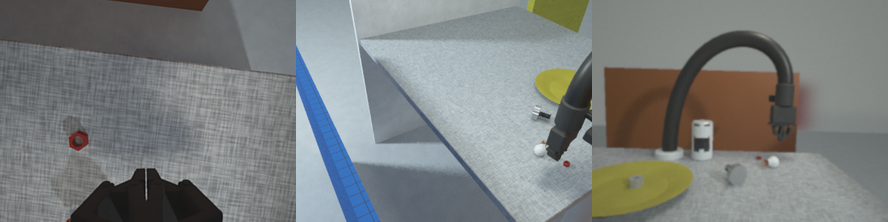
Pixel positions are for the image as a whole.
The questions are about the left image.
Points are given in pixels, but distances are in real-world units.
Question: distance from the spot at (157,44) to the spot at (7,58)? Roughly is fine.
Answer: 744 mm

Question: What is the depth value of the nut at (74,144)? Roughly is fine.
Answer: 186 mm

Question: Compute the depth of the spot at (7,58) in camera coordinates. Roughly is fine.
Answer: 182 mm

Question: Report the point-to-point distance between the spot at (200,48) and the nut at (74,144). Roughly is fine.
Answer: 806 mm

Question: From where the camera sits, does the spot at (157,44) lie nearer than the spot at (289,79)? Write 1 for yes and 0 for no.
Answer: 0

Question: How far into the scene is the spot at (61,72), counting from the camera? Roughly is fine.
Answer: 182 mm

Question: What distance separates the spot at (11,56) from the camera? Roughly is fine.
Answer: 181 mm

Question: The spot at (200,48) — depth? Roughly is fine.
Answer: 856 mm

